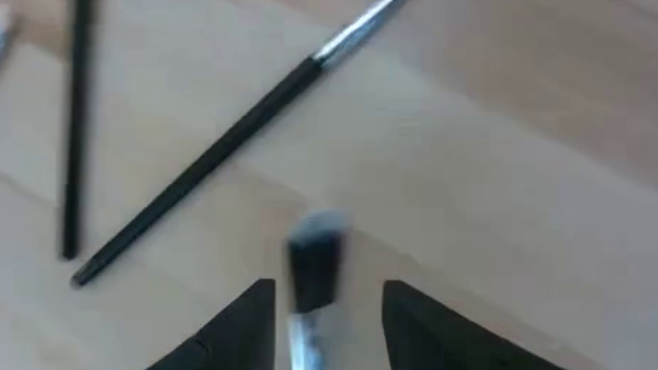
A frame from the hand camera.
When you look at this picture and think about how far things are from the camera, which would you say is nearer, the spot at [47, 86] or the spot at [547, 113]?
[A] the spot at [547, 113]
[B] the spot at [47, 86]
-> A
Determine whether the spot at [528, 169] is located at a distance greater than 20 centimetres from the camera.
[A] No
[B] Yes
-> A
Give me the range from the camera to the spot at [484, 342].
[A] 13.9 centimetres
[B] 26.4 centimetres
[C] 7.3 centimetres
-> C
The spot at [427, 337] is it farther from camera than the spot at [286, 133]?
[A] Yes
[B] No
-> B
